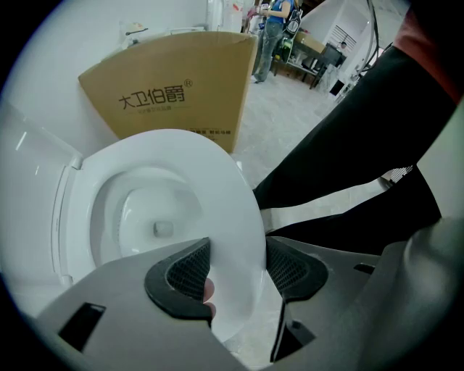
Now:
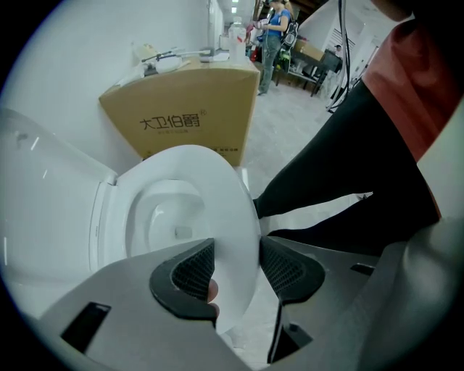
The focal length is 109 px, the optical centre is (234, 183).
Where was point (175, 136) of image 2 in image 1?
[157, 115]
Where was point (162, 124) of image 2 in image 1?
[142, 101]
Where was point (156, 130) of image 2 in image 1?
[136, 109]
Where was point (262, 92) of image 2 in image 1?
[259, 80]
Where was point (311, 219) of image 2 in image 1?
[311, 214]
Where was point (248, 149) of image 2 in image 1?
[242, 135]
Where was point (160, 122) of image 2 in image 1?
[140, 99]
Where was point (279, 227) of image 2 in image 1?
[280, 223]
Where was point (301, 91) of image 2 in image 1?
[299, 83]
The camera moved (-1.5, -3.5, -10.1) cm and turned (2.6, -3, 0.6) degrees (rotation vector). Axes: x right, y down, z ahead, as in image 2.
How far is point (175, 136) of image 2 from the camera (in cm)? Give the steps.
In image 1: (157, 115)
Lens distortion: too large to triangulate
Estimated depth ≈ 52.7 cm
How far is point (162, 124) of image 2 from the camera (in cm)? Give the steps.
In image 1: (142, 101)
Lens distortion: too large to triangulate
Estimated depth ≈ 45.1 cm
